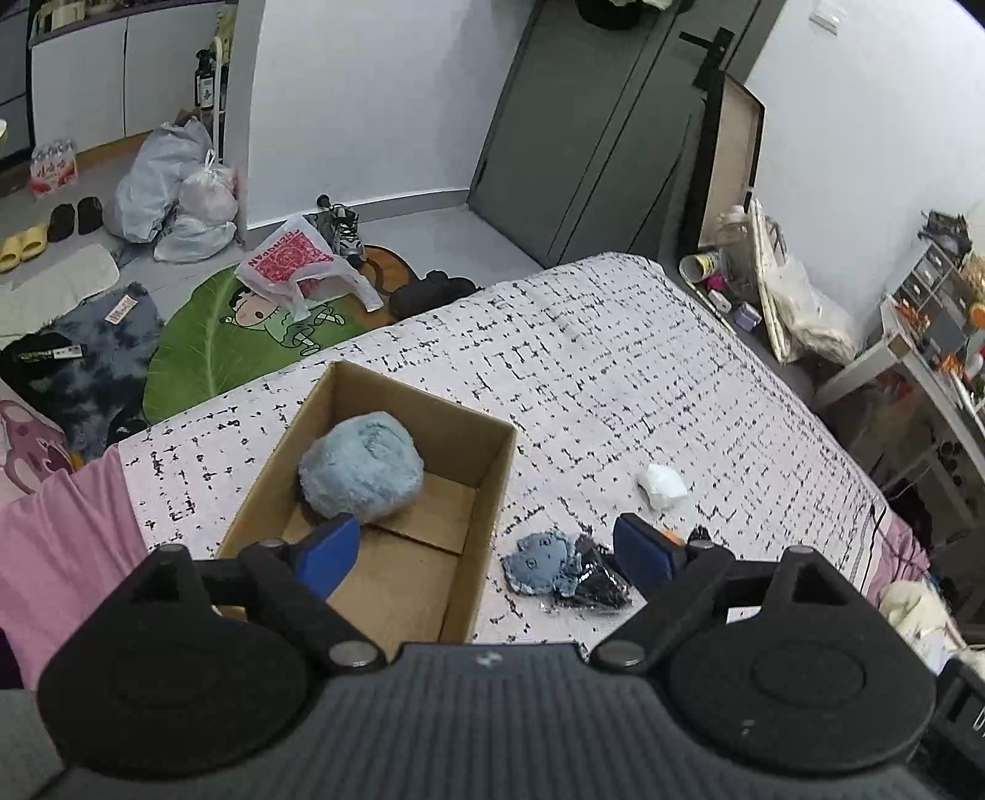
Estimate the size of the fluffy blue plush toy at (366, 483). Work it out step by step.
Real span ~ 7.3 cm
Opposite edges: (337, 425), (382, 516)
Span in the image = sqrt((382 - 337)**2 + (516 - 425)**2) = 102 px
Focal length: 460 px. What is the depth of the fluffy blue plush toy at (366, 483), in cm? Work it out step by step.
Distance from the camera = focal length * real span / span in the image = 460 * 7.3 / 102 = 32.9 cm
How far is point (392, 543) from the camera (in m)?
0.35
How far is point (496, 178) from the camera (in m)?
1.60
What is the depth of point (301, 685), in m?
0.05
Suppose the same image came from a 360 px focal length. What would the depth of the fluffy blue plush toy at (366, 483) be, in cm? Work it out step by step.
Distance from the camera = focal length * real span / span in the image = 360 * 7.3 / 102 = 25.8 cm
